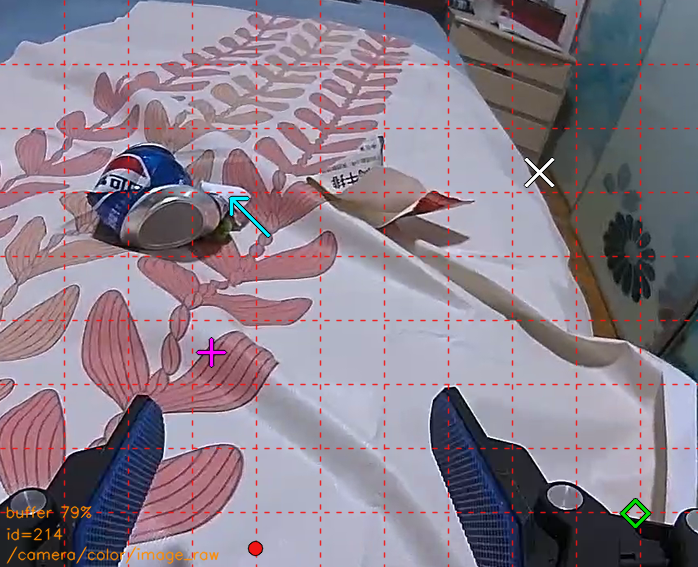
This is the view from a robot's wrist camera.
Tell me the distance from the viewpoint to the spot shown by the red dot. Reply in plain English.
The depth of the spot shown by the red dot is 15.3 centimeters.
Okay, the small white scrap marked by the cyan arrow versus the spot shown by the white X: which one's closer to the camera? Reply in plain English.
Of the small white scrap marked by the cyan arrow and the spot shown by the white X, nearest the camera position is the small white scrap marked by the cyan arrow.
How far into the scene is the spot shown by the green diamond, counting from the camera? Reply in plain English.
The camera is separated from the spot shown by the green diamond by 20.7 centimeters.
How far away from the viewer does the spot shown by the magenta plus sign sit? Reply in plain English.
From where the picture was taken, the spot shown by the magenta plus sign is about 22.0 centimeters away.
